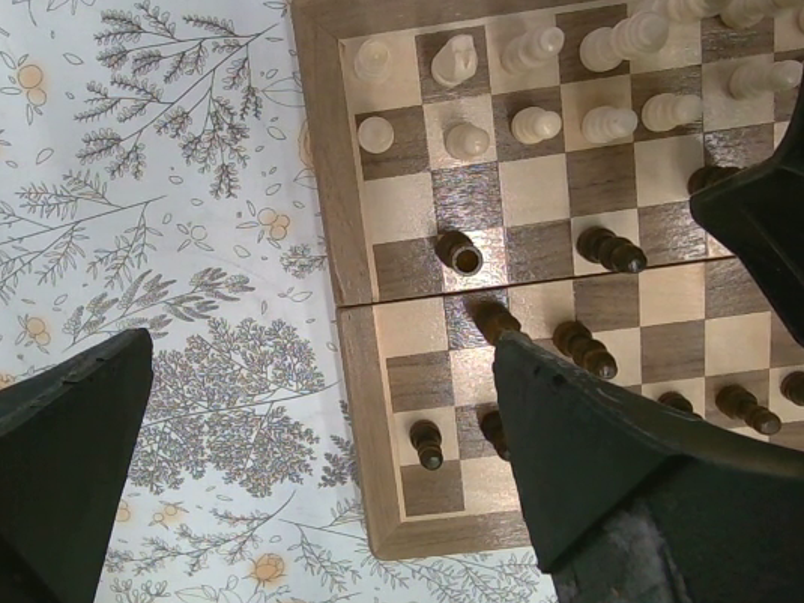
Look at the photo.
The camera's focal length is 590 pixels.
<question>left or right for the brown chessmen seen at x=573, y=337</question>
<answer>right</answer>
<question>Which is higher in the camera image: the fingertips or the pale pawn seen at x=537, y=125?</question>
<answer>the pale pawn seen at x=537, y=125</answer>
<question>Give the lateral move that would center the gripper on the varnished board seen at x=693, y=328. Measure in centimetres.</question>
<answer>17.7 cm right</answer>
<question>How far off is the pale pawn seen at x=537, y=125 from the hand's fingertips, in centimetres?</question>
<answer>15.1 cm</answer>
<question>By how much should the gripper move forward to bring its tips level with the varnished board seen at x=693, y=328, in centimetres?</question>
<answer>7.7 cm</answer>
